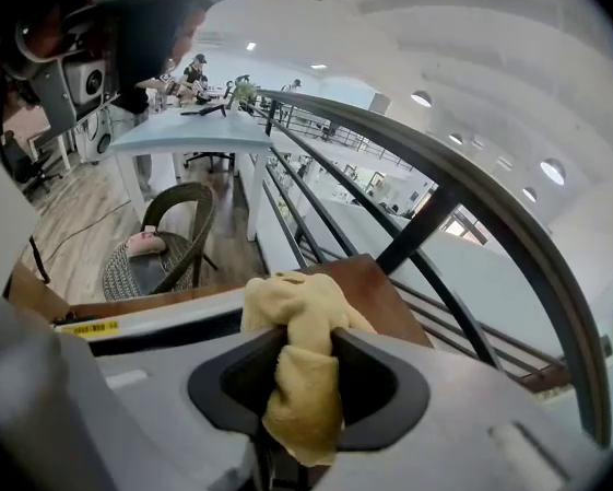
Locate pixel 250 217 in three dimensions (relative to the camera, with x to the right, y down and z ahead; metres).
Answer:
(-0.385, -0.196, 1.100)

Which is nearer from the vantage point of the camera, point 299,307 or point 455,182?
point 299,307

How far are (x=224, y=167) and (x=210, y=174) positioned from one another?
0.270 meters

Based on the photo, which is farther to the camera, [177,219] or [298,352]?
[177,219]

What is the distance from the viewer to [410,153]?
319mm

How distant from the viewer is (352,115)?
1.450ft

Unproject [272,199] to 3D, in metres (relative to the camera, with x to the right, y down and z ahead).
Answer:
(-0.277, -0.374, 1.302)

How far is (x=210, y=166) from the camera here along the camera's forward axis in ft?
6.178

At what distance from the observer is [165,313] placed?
11.5 cm

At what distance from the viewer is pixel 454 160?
0.789 feet

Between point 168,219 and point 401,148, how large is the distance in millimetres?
1636

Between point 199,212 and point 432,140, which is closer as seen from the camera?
point 432,140

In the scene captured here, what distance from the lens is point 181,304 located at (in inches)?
4.97

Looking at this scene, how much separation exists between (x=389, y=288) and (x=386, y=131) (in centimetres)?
39.6

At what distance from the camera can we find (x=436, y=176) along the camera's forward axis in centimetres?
28.0

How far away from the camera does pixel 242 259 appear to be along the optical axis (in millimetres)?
1156

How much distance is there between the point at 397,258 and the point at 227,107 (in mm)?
1749
